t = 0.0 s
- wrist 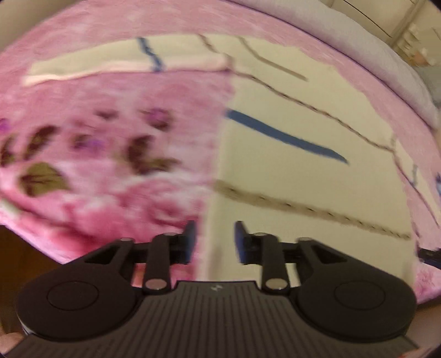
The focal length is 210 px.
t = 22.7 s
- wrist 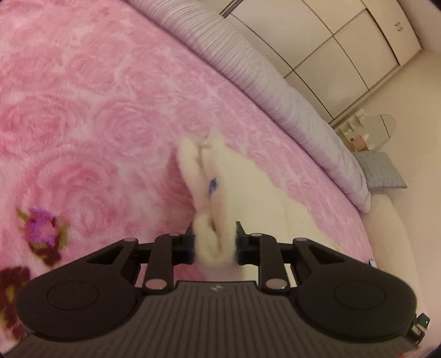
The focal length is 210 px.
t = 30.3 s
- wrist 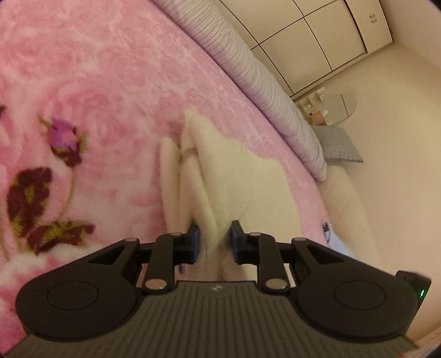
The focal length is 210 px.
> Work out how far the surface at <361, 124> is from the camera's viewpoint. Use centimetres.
156.4
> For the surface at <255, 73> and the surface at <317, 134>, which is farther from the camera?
surface at <317, 134>
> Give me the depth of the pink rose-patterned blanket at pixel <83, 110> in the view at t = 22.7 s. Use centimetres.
20.3
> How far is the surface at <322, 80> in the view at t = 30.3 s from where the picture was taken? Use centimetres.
209.6
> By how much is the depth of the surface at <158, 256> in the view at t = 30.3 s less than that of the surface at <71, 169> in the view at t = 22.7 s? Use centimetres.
7.9
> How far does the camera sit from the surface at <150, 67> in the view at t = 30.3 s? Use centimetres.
31.2
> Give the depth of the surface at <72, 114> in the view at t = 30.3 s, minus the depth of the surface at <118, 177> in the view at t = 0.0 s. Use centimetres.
-6.4
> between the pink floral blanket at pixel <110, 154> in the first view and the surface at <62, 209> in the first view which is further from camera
pink floral blanket at pixel <110, 154> in the first view
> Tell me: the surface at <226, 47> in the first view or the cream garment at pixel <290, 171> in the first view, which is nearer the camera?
cream garment at pixel <290, 171> in the first view
